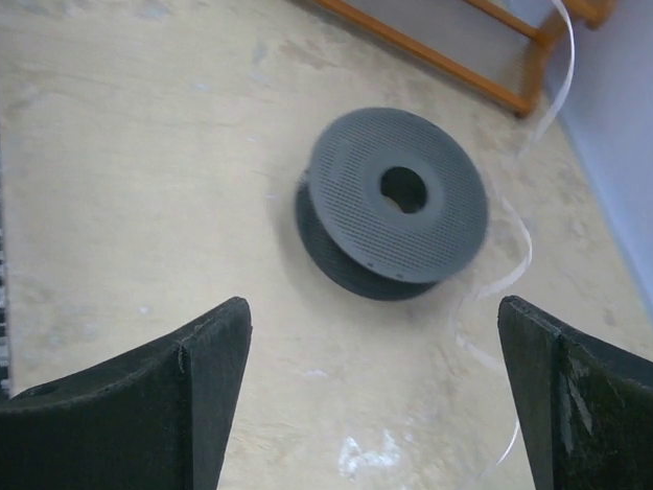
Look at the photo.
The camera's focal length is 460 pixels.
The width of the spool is 8.2 inches.
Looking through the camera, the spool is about 17.5 inches away.
